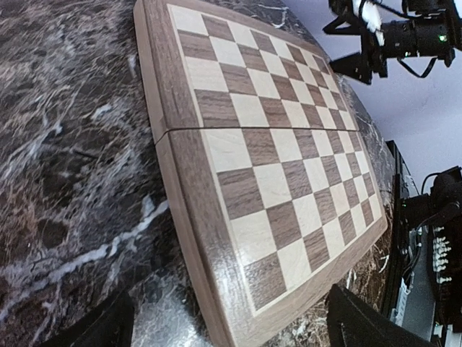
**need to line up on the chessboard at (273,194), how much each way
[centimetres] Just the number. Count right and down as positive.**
[3, 0]

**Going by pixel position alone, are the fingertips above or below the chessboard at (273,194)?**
below

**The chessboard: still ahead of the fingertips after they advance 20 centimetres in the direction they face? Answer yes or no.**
no

